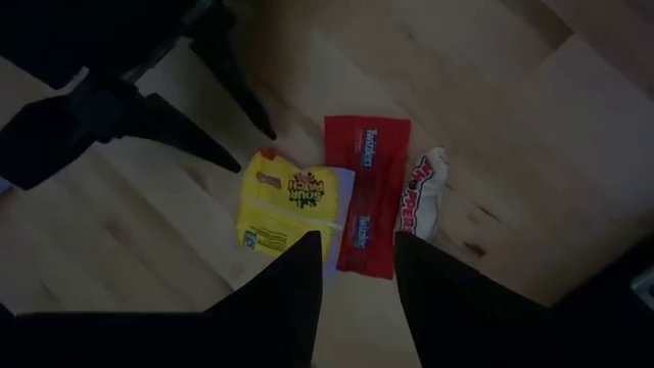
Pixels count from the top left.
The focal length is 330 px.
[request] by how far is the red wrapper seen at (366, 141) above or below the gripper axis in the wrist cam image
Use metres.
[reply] Up 0.008 m.
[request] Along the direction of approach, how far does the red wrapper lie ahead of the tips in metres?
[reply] 0.116 m.
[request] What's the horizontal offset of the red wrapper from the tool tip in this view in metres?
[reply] Right 0.013 m.
